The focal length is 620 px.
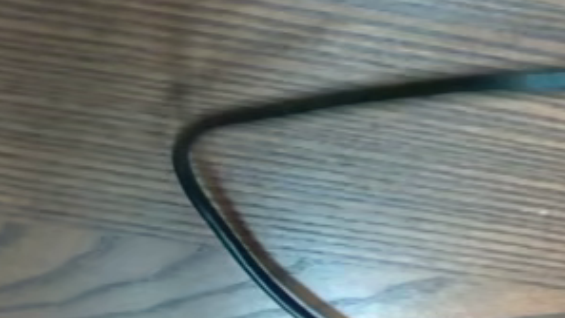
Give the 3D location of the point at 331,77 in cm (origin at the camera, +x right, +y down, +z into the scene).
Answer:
(1.4, -2.4, 18.1)

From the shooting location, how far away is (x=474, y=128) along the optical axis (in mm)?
187

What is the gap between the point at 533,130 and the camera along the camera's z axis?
7.40 inches

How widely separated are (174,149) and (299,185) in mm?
40

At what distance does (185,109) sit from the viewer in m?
0.185

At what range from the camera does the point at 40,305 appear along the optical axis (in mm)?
210

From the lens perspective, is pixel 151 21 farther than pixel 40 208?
No

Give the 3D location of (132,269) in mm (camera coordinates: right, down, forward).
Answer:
(-50, 37, 205)

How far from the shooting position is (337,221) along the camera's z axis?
199 mm

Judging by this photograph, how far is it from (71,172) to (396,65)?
104mm

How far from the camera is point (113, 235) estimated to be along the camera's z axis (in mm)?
200

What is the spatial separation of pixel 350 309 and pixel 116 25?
119 millimetres

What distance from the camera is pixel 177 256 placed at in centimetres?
20.3

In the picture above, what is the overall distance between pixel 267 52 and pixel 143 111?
41 mm

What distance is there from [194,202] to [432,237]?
0.078m

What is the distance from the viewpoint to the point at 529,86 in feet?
0.599

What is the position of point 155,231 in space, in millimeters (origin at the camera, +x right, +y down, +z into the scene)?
(-41, 23, 200)

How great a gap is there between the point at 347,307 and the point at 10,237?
0.373 ft

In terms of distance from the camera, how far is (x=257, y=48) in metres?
0.178
